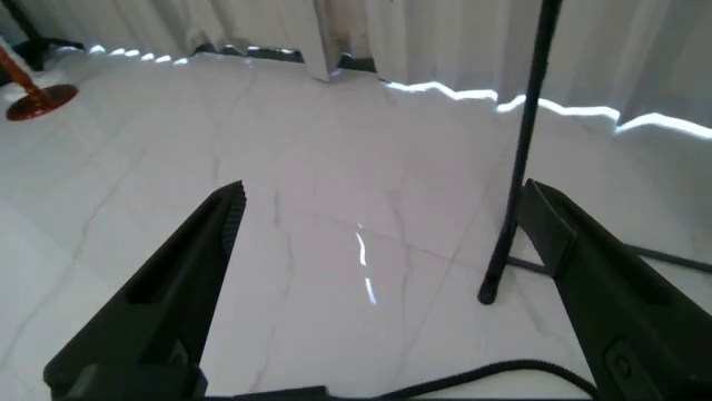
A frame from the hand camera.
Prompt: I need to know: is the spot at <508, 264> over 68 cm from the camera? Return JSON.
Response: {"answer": true}

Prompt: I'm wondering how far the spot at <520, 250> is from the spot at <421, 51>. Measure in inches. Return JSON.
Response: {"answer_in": 33.5}

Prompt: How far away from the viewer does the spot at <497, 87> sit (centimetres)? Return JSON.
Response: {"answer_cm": 129.6}

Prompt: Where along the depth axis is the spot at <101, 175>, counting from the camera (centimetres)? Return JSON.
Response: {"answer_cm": 145.5}

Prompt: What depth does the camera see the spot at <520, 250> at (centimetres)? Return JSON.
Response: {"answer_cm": 95.3}

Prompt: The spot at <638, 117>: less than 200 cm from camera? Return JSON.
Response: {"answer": true}

